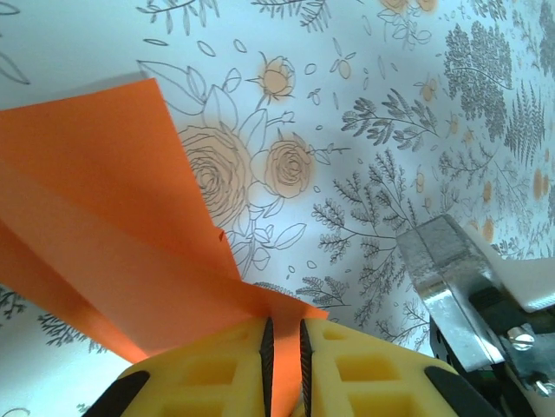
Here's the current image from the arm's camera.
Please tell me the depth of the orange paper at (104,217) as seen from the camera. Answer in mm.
102
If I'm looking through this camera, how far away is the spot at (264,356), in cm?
7.4
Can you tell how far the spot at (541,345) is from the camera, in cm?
9.7
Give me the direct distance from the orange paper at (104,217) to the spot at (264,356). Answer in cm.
6.4
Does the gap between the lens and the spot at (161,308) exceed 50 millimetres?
yes
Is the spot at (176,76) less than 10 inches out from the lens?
yes
